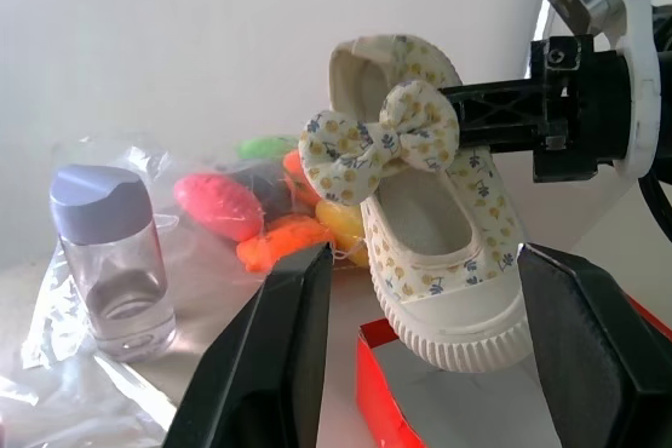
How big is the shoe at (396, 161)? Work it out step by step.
Physical span ≈ 15.2 cm
Edges: (348, 43), (484, 371)
Apparent span = sqrt((484 - 348)^2 + (371 - 43)^2) = 355 px
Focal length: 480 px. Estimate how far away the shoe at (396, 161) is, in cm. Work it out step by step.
Distance from the camera = focal length * physical span / apparent span = 480 * 15.2 / 355 = 20.6 cm
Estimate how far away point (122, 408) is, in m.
0.31
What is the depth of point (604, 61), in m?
0.18
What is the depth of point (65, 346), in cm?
33.6
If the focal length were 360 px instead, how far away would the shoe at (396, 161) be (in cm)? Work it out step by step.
Distance from the camera = focal length * physical span / apparent span = 360 * 15.2 / 355 = 15.4 cm
